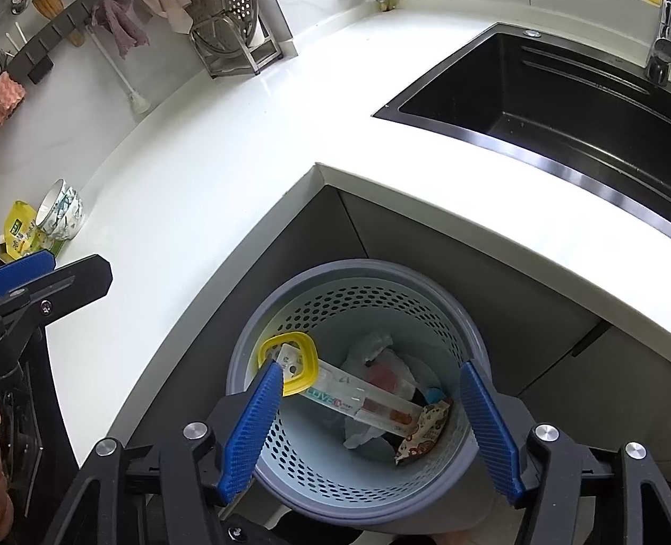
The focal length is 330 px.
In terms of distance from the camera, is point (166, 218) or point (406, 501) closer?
point (406, 501)

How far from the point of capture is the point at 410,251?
436 millimetres

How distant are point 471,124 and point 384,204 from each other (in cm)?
32.9

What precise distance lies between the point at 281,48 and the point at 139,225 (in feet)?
1.580

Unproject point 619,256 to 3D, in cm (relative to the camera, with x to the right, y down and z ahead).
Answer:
(22.9, -1.8, 19.2)

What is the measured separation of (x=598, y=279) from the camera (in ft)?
0.626

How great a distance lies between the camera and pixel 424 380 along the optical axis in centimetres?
47.4

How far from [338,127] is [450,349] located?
0.301 metres

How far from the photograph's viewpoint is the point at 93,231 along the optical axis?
518 millimetres

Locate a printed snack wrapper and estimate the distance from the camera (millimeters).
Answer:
[425, 431], 398 millimeters

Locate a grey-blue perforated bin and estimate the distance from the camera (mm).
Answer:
(359, 270), 344 mm

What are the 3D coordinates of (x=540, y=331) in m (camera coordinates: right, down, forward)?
(0.258, 0.073, 0.350)

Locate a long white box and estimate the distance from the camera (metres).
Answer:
[363,398], 0.424 metres

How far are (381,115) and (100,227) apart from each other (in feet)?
1.774

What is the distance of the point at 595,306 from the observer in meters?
0.204

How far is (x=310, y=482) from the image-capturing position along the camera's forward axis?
30.3 centimetres

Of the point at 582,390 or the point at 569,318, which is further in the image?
the point at 582,390

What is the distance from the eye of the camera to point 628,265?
0.605 feet

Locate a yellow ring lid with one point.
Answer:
[308, 356]

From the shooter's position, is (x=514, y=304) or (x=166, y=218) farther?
(x=166, y=218)

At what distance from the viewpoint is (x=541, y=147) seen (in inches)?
20.49
